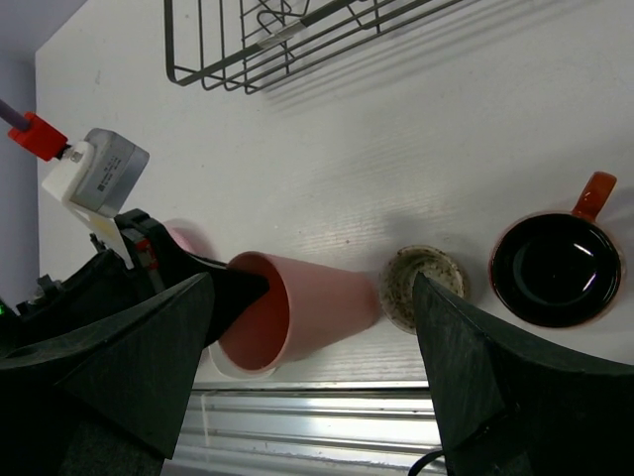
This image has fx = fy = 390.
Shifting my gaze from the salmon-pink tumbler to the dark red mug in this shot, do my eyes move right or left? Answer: right
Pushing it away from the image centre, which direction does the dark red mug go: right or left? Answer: right
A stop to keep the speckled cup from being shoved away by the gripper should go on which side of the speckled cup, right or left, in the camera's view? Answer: right
